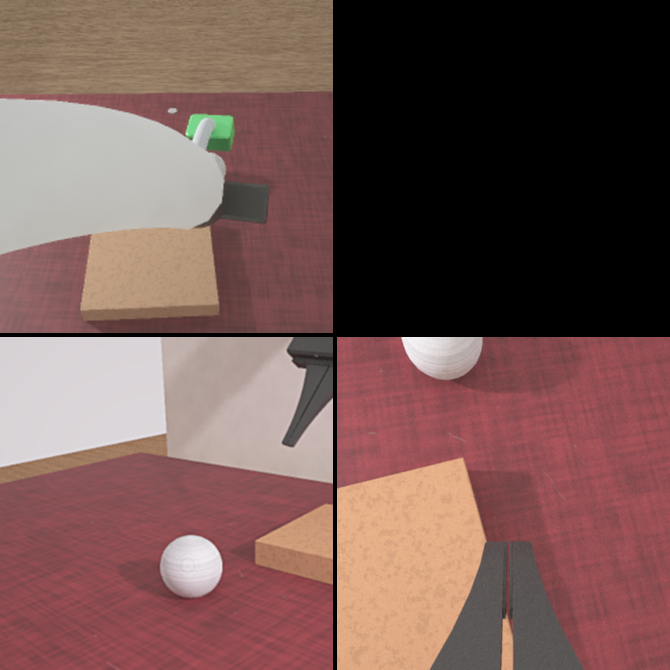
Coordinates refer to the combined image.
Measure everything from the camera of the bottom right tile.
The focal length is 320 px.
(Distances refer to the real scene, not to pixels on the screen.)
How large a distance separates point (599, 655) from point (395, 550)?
0.153 metres

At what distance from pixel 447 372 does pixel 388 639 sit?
6.99 inches

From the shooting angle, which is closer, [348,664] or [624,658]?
[348,664]

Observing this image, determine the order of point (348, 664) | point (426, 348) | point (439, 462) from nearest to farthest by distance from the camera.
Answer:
point (348, 664) < point (426, 348) < point (439, 462)

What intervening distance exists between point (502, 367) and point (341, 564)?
18.9 centimetres

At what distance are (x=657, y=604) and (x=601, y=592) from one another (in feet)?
0.135

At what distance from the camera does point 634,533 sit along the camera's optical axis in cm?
23.4

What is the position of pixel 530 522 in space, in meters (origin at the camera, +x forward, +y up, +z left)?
(0.232, -0.014, -0.020)

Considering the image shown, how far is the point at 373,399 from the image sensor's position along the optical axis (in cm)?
24.6

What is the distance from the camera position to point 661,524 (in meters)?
0.236

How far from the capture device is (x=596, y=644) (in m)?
0.215

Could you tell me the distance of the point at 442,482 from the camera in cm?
20.7

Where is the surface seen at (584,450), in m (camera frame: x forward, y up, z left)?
(0.246, 0.042, -0.064)

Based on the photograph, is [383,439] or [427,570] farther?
[383,439]

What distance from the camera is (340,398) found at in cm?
24.5

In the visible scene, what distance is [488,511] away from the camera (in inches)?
9.13

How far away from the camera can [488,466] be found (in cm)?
23.9
